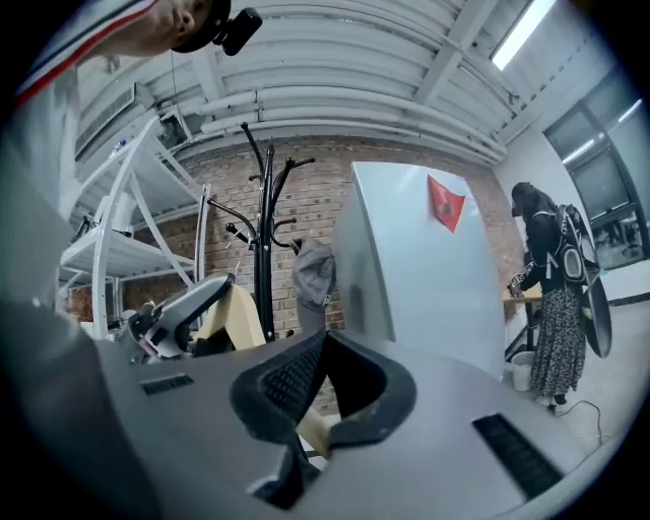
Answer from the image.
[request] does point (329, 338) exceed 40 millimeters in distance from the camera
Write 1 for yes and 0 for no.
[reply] 1
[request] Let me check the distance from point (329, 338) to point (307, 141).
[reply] 1534 millimeters
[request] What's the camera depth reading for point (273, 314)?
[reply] 863 millimeters
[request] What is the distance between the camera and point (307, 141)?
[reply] 1168 millimeters
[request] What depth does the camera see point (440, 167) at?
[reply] 1327 millimeters
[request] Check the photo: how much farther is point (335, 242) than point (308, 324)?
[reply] 395 millimeters
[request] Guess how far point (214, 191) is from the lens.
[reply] 979 millimeters
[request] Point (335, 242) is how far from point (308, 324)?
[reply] 481 millimeters
